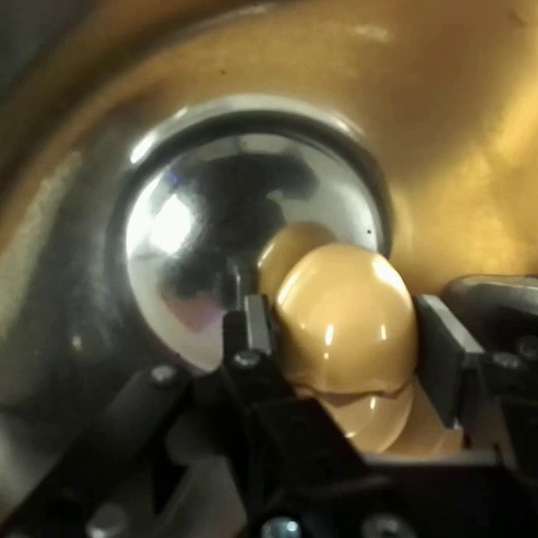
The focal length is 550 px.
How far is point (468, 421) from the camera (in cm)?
13.4
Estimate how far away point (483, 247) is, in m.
0.185
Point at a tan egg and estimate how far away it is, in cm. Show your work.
Location: (342, 305)
Opposite edges: (346, 244), (346, 394)
Size in pixels = 394 - 244 = 150 px
Real size: about 4.4 cm
Depth = focal length * real size / size in pixels = 550 * 4.4 / 150 = 16.1 cm
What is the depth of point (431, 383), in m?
0.154
